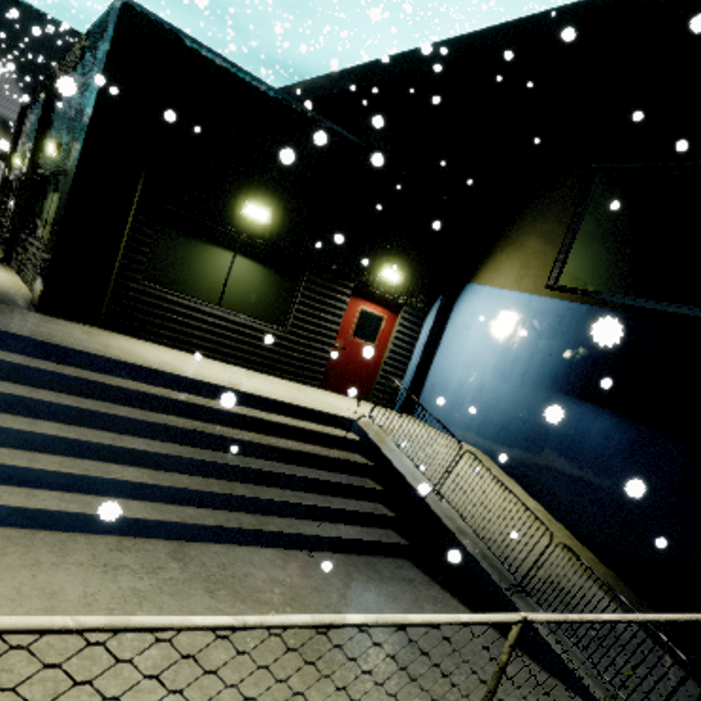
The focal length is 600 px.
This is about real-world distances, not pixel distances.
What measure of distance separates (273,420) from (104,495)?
10.3ft

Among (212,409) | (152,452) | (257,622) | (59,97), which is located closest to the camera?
(257,622)

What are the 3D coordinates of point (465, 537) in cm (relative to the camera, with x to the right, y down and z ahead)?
(168, 274, 842)

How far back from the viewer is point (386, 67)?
18.6 metres

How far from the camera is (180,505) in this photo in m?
7.41

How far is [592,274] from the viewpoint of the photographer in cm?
1214

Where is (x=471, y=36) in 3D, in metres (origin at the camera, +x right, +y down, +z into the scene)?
(2.98, -7.46, 15.65)

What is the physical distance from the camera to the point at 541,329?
496 inches

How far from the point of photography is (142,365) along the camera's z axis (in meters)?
8.86

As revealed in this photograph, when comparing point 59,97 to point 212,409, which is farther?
point 59,97

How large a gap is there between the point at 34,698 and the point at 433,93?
17.1 metres

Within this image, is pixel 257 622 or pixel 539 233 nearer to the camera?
pixel 257 622

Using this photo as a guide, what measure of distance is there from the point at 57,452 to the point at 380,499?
16.1ft

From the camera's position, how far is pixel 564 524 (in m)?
10.8

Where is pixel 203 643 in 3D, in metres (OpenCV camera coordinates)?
(-1.28, 2.56, 5.04)

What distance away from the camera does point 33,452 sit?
6898 mm

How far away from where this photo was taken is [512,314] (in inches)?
525

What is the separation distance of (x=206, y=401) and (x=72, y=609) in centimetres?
452

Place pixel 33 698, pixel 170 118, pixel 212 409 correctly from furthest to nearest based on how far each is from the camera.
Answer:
pixel 212 409, pixel 170 118, pixel 33 698

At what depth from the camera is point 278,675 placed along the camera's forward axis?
4910 mm

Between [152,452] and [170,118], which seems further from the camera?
[170,118]

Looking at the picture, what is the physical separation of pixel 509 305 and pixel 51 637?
36.7 feet

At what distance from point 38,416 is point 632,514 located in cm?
913
